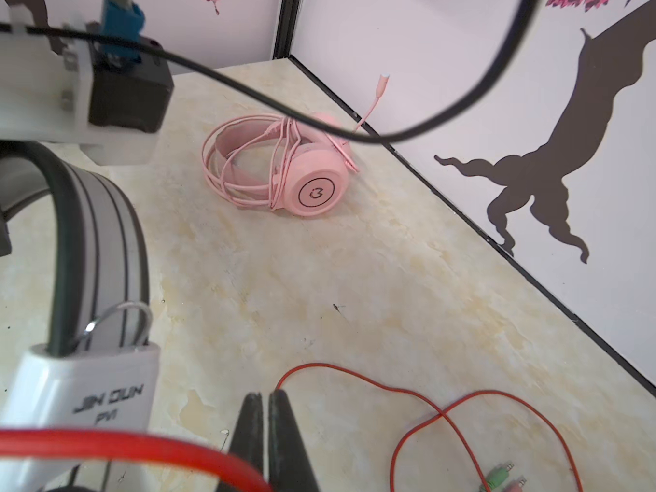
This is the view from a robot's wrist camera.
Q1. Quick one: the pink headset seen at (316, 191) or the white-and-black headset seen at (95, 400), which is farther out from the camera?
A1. the pink headset

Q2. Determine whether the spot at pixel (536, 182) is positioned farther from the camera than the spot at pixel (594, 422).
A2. yes

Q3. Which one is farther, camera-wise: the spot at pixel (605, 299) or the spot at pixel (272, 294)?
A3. the spot at pixel (605, 299)

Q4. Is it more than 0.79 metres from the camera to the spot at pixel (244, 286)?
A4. no

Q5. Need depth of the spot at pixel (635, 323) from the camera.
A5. about 0.528 metres

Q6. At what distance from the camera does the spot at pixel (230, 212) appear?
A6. about 0.446 metres

